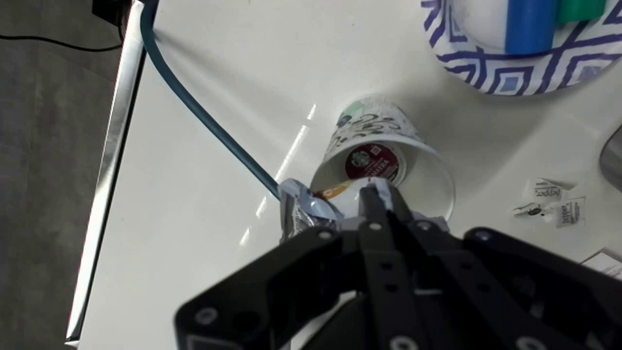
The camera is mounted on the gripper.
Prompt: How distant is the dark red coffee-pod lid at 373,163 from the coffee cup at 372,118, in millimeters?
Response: ~46 millimeters

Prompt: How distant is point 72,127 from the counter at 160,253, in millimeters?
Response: ~1215 millimeters

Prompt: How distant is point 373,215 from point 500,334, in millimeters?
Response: ~71 millimeters

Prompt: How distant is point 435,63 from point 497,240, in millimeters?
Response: ~201 millimeters

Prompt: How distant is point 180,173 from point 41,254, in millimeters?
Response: ~1868 millimeters

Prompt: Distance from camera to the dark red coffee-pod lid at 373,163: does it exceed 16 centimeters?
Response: yes

